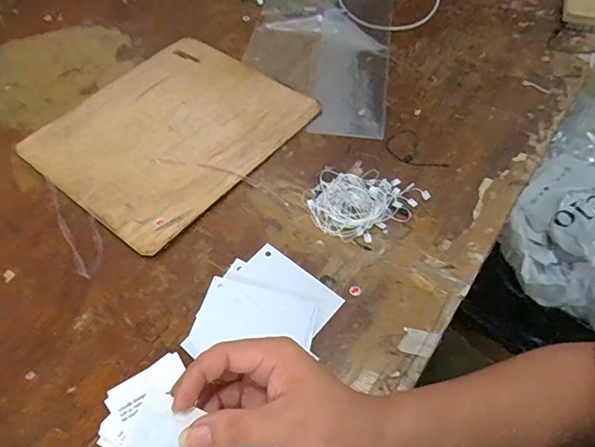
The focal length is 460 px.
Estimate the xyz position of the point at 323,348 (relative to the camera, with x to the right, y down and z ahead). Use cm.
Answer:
(2.3, 11.1, 40.6)

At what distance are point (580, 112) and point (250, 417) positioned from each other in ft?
3.67

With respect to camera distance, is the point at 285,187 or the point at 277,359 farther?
the point at 285,187

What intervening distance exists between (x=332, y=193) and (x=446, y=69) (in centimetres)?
28.2

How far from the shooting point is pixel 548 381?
0.34 m

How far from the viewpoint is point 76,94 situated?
60.6cm

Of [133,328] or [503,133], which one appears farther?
[503,133]

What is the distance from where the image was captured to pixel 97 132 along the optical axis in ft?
1.85

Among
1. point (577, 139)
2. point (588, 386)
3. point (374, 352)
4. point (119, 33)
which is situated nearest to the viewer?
point (588, 386)

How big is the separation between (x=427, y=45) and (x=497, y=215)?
302 mm

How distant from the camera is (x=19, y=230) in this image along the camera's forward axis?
0.49 m

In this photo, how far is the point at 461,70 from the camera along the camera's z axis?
2.028ft

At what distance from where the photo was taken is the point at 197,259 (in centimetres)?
46.1

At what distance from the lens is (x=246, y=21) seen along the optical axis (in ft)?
2.28

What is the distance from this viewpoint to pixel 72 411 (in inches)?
14.98

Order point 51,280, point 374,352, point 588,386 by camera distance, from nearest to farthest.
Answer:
point 588,386, point 374,352, point 51,280

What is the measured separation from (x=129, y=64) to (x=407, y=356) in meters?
0.53

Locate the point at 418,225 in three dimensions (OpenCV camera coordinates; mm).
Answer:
(125, 2, 478)

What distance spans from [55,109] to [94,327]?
322 mm

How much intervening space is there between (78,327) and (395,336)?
0.29m

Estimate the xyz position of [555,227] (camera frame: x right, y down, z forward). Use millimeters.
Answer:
(471, 7, 841)

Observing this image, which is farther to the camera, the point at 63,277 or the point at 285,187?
the point at 285,187

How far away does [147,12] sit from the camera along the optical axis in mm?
717
